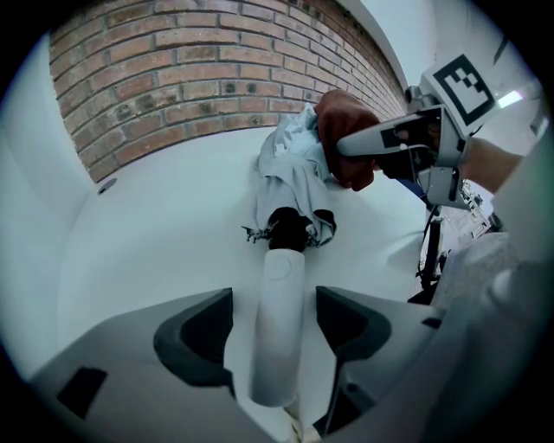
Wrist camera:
In this photo, of pixel (241, 293) and pixel (363, 157), the one closer to the camera is pixel (241, 293).
From the lens, the umbrella handle located at (281, 285) is about 3 in away.
Between pixel (302, 208) and pixel (205, 210), the greater distance from the camera belongs to pixel (205, 210).
The 3D distance between pixel (302, 208) and pixel (249, 342) comes to 4 in.
Pixel (261, 216) has a depth from the camera of 4 in.
A string stretched from the umbrella handle located at (281, 285) to pixel (261, 216) would measure 2 in.
Looking through the camera, pixel (255, 220) is about 4 in away.
